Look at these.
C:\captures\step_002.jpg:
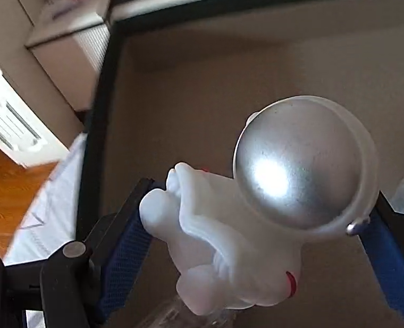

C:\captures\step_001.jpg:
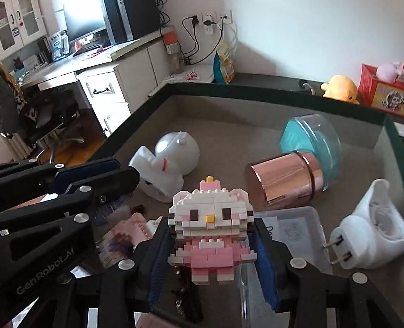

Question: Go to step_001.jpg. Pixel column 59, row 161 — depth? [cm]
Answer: Approximately 156 centimeters.

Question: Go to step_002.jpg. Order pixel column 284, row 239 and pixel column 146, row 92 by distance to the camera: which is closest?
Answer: Pixel column 284, row 239 sits closer.

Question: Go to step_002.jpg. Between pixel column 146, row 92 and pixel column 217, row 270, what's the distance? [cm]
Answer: Estimated: 17 centimeters.

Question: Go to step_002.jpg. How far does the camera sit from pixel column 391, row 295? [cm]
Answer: Roughly 7 centimeters from the viewpoint.

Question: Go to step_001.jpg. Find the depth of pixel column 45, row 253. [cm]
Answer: Its depth is about 6 centimeters.

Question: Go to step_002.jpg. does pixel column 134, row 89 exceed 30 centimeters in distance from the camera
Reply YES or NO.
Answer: NO

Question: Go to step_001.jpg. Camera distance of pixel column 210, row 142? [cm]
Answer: Close to 25 centimeters.

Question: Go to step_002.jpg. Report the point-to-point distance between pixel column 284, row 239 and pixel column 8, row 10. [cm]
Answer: It comes to 106 centimeters.

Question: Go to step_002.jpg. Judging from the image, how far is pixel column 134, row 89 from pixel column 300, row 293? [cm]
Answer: Around 17 centimeters, point to point.

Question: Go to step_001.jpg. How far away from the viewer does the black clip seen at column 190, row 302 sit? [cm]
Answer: It's 12 centimeters away.

